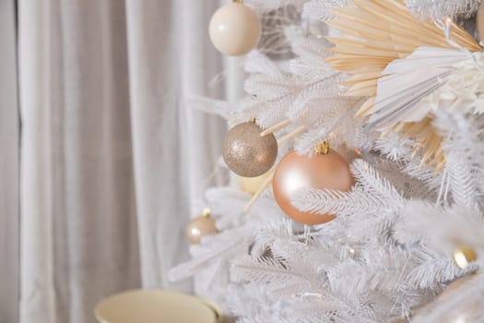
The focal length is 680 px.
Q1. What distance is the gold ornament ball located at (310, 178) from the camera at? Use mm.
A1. 674 mm.

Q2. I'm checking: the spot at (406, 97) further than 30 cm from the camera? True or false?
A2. True.

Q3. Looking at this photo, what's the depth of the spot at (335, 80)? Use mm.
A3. 707 mm.

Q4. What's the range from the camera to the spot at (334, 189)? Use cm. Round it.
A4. 67 cm.

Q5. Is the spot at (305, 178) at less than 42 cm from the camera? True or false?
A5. False.

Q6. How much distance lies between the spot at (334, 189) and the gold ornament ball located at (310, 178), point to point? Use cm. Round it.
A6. 3 cm.

